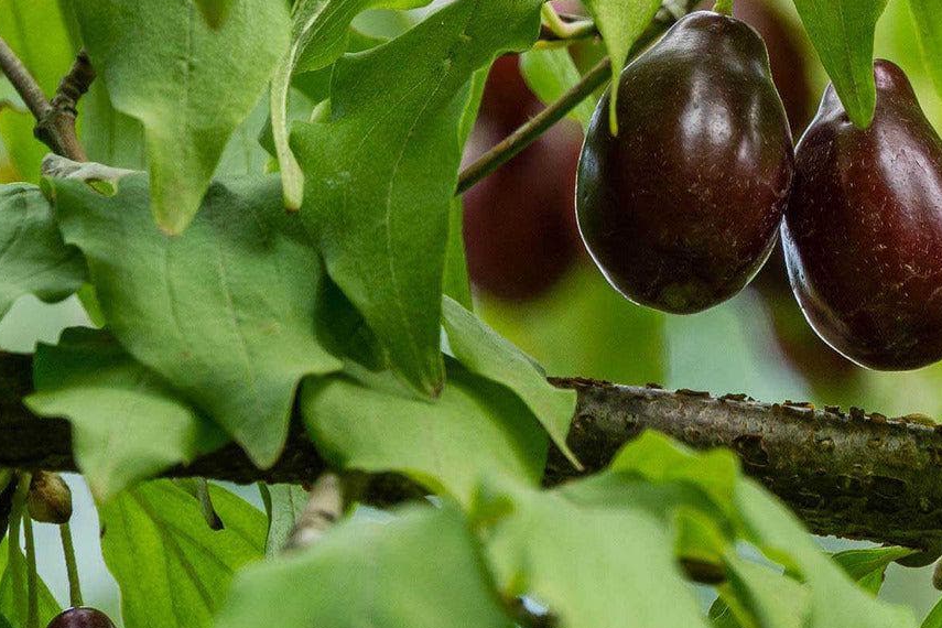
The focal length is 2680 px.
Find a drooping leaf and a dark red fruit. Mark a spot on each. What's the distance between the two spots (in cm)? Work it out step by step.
Drooping leaf: at (407, 159), depth ≈ 20.0 cm
Dark red fruit: at (884, 231), depth ≈ 21.3 cm
Difference in the image plane ≈ 3.7 cm
Depth difference = 21.3 - 20.0 = 1.3 cm
Total distance = √(difference in the image plane² + depth difference²) = √(3.7² + 1.3²) = 3.9 cm
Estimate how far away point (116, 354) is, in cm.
18.9
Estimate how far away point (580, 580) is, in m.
0.15
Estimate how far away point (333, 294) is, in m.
0.20
